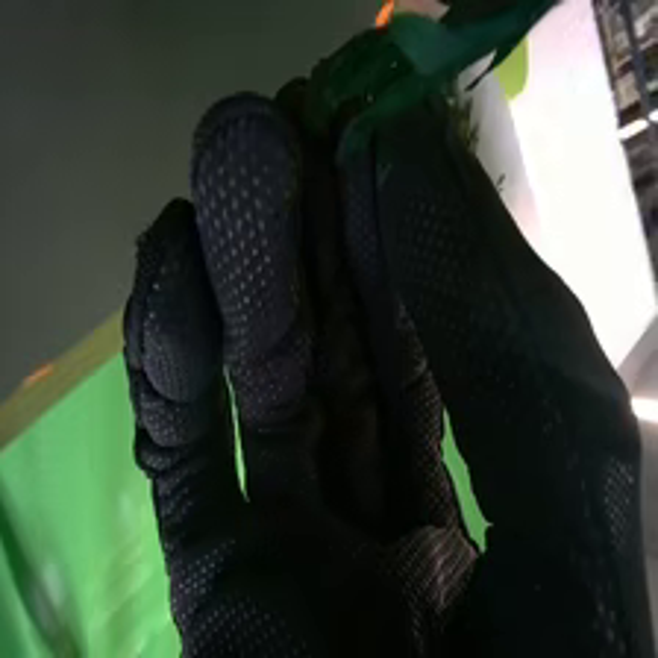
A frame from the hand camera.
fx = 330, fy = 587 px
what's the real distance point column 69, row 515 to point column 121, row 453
21.1cm.
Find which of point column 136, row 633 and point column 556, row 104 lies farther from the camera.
Point column 556, row 104.
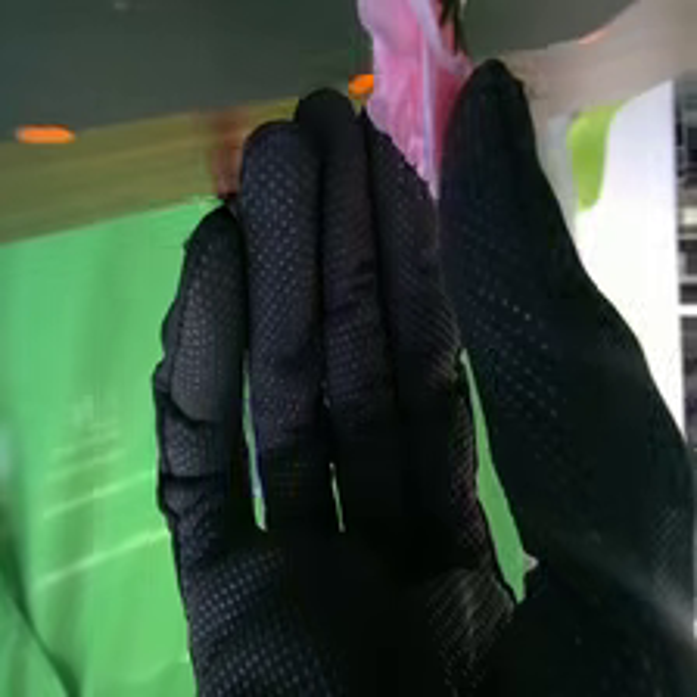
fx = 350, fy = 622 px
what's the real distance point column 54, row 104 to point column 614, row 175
321.4cm.
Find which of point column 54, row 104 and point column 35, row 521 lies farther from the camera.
Point column 35, row 521.
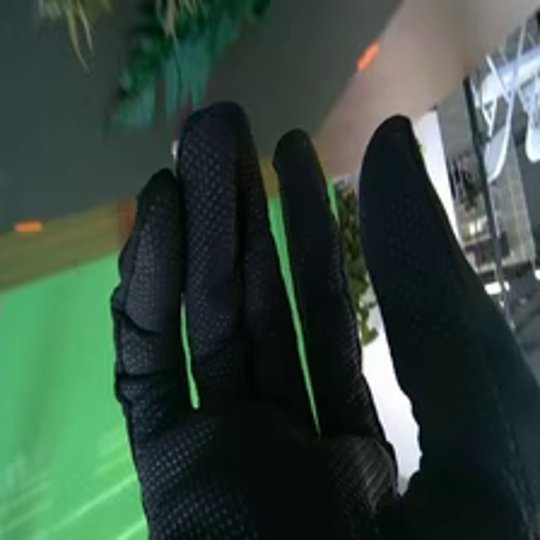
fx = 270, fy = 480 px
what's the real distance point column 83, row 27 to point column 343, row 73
21.0cm.
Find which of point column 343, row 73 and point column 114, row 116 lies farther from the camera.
Point column 343, row 73.
